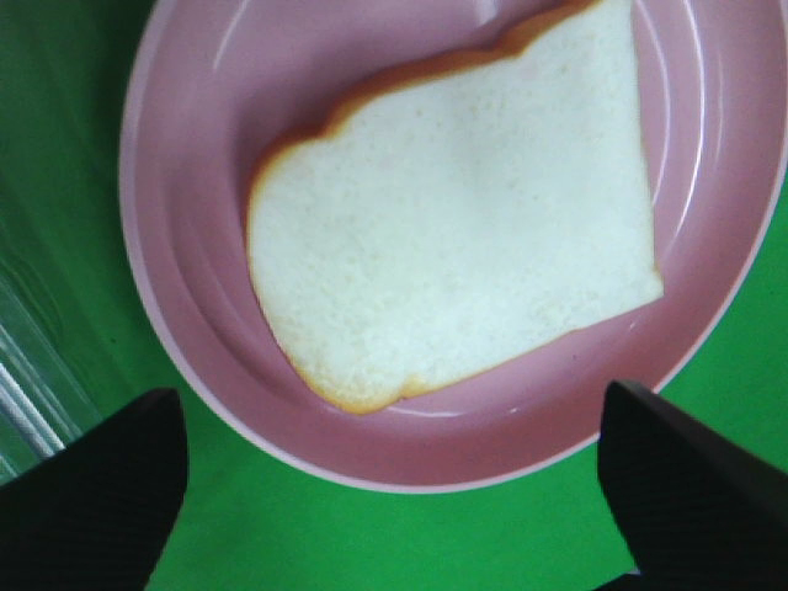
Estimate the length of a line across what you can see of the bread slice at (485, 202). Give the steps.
Physical size ≈ 12.6 cm
Opposite edges: (255, 287), (640, 146)
Size in pixels = √((640 - 255)² + (287 - 146)²) = 410 px
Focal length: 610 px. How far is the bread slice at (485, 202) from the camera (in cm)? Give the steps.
Depth = focal length · physical size / size in pixels = 610 · 12.6 / 410 = 18.7 cm
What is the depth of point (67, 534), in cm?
7.9
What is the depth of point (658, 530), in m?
0.10
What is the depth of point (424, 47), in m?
0.18
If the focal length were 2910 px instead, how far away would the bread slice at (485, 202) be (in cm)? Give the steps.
Depth = focal length · physical size / size in pixels = 2910 · 12.6 / 410 = 89.4 cm
